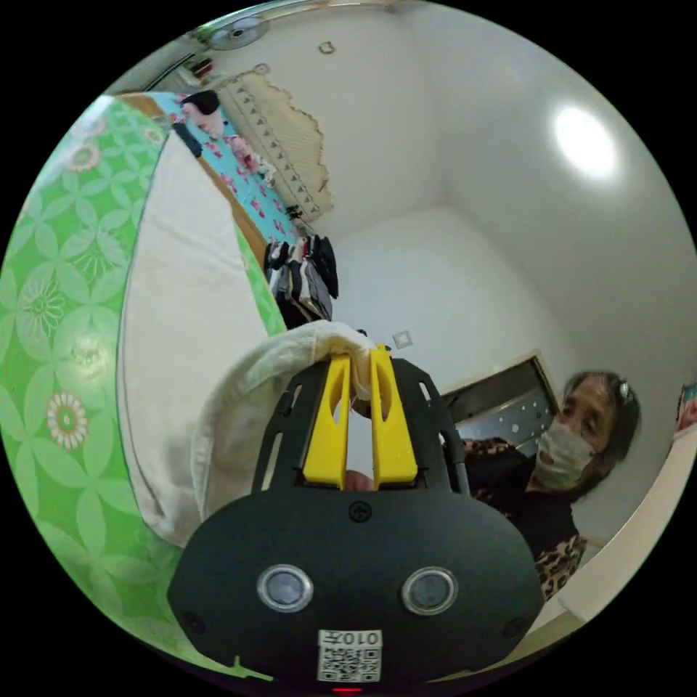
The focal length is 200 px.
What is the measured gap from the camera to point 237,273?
1.238ft

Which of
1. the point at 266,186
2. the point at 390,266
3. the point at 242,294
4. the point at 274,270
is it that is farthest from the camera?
the point at 390,266

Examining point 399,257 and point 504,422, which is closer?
point 504,422

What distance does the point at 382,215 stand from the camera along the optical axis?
8.274 feet

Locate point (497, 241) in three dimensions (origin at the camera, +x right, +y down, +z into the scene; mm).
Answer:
(1849, -1443, 1936)

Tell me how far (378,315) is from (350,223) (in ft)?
5.037

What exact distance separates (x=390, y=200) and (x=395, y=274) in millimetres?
1230

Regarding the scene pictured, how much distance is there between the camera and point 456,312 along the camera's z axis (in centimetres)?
187.1

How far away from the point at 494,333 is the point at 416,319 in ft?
2.610

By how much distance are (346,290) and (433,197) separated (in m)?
2.066

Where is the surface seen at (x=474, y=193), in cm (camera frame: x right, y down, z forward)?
(157.8, -207.7, 181.7)

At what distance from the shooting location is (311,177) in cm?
175.6

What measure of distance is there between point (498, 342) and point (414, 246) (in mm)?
1533

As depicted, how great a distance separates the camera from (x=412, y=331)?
6.386ft

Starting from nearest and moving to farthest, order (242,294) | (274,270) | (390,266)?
(242,294), (274,270), (390,266)

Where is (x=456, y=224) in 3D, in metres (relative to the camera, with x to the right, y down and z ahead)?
(1.451, -1.809, 2.254)

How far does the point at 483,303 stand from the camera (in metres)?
1.809

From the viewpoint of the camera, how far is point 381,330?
204.7 cm

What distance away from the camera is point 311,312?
119.8cm

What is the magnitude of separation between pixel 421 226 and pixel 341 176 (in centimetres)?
125.5

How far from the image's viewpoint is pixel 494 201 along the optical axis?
62.61 inches

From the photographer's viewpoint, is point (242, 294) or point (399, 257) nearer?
point (242, 294)

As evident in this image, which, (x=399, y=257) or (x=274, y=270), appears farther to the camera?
(x=399, y=257)
